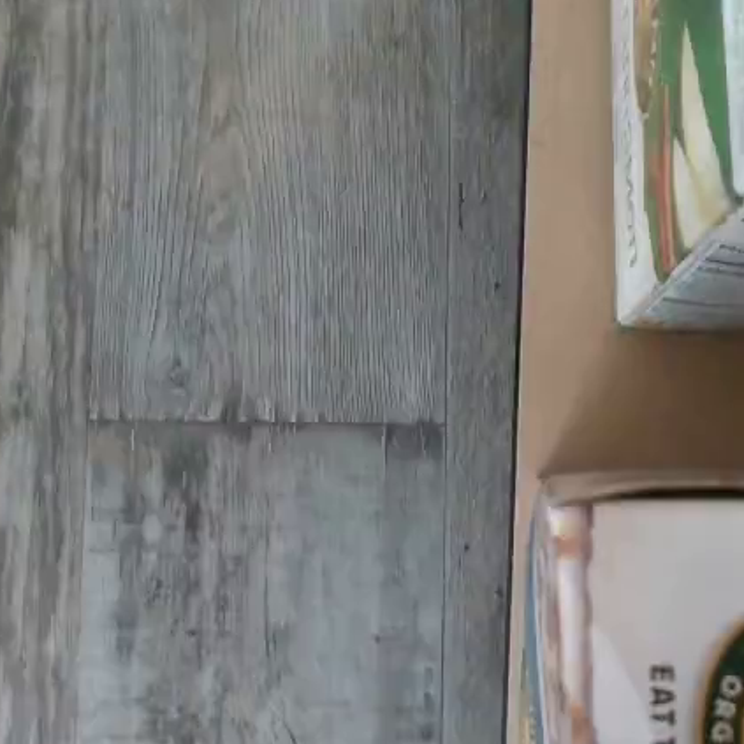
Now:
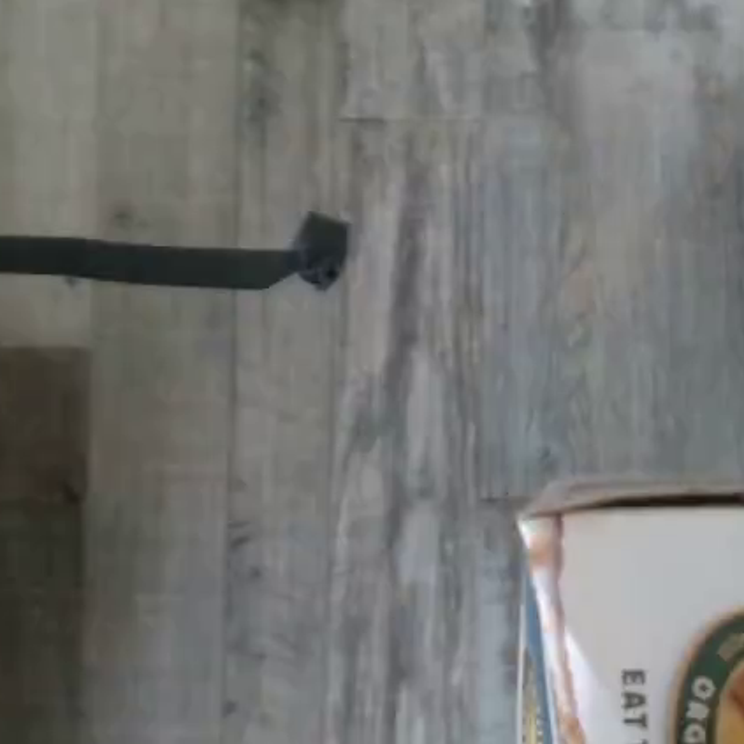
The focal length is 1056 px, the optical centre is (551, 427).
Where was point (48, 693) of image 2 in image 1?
out of view
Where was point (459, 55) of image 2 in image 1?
out of view
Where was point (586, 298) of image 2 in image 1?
[231, 171]
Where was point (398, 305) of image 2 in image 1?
out of view
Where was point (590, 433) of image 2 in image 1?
[232, 339]
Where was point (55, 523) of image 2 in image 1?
out of view
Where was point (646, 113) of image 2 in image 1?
out of view
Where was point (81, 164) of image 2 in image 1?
out of view
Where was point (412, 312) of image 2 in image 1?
[10, 186]
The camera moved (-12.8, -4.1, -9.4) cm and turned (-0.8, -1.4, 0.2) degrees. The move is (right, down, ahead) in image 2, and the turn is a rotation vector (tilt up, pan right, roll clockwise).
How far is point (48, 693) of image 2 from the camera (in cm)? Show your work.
Same point in image 1: out of view, so can't triangulate
Depth by eye ≈ 49.5 cm
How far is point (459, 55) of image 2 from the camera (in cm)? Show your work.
Same point in image 1: out of view, so can't triangulate
Depth by eye ≈ 50.5 cm
